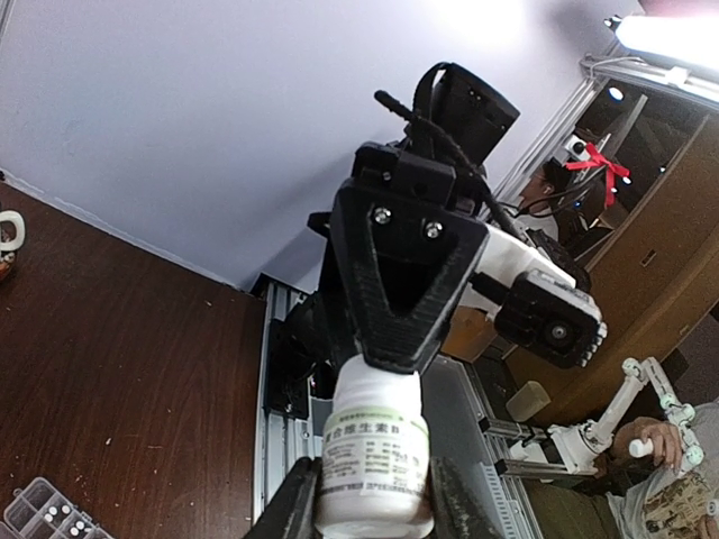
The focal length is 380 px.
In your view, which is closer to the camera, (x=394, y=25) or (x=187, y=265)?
(x=394, y=25)

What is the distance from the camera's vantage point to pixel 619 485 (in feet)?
2.529

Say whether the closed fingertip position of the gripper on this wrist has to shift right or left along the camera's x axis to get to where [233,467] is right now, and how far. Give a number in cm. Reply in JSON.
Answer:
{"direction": "left", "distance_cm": 17.1}

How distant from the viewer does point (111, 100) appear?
49.2cm

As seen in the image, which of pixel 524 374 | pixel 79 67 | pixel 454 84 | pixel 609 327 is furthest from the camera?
pixel 524 374

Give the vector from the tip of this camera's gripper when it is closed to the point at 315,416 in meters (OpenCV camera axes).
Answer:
(-0.086, 0.155, 0.461)

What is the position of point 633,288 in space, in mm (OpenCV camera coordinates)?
(1858, 50, 2232)

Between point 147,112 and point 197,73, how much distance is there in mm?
111

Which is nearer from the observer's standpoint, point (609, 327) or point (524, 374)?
point (609, 327)

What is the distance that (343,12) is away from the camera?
0.485m

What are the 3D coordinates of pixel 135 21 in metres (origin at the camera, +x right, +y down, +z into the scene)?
(-0.378, -0.417, 0.428)

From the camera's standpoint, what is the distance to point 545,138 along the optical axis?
63.8 centimetres

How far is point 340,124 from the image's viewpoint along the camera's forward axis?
0.591 meters

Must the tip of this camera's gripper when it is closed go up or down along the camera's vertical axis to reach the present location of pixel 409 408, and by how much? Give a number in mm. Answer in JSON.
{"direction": "up", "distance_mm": 19}

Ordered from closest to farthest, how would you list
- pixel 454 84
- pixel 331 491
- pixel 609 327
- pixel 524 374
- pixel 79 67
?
pixel 331 491 < pixel 454 84 < pixel 79 67 < pixel 609 327 < pixel 524 374

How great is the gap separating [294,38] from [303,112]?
12.5cm

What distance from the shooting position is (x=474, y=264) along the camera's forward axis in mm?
141

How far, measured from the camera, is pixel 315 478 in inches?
3.25

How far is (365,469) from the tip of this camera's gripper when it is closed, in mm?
18

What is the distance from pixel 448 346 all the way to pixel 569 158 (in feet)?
1.708

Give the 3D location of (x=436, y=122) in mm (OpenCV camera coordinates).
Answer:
(40, -95, 211)

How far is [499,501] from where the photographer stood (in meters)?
0.613

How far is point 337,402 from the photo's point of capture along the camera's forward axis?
0.333ft

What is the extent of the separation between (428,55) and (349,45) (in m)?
0.130

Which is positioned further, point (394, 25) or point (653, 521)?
point (653, 521)

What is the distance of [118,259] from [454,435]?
0.704 meters

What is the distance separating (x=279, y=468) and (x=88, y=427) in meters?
0.247
